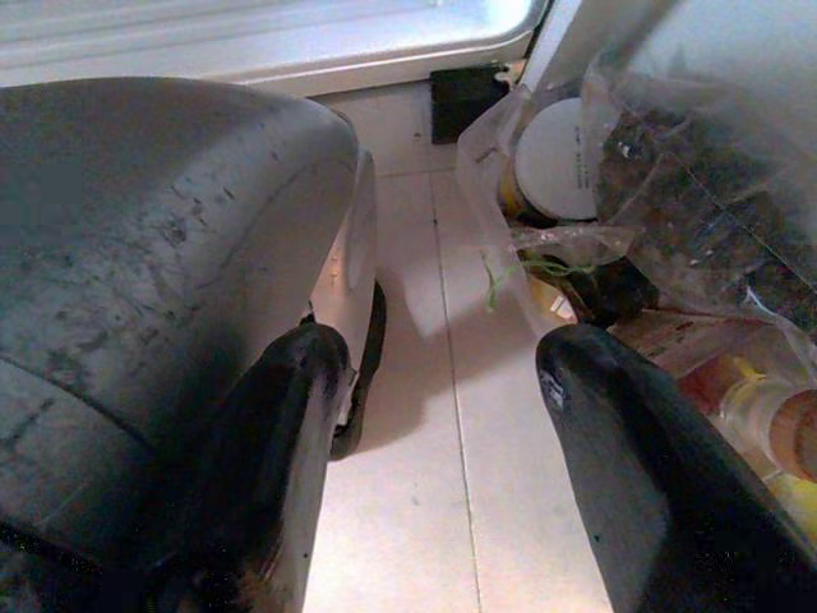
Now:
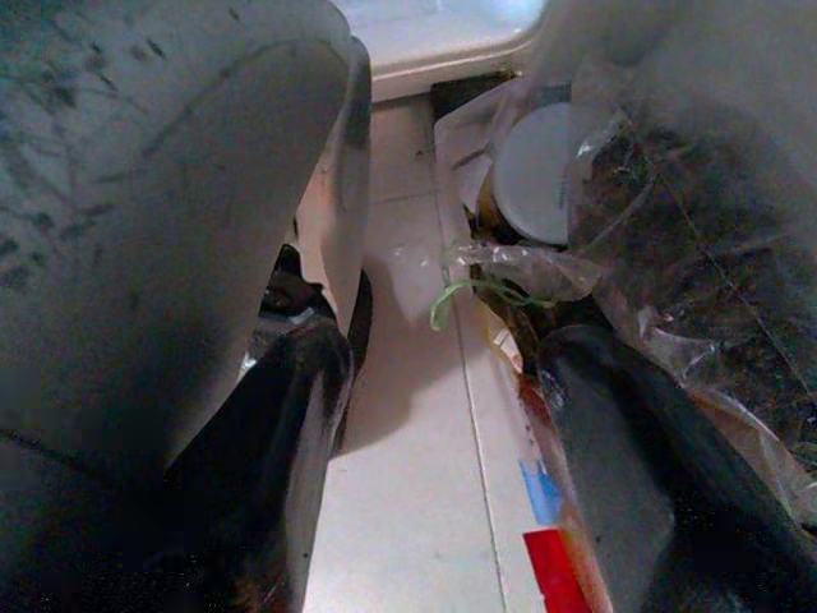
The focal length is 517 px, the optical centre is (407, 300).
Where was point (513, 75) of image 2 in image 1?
[506, 67]
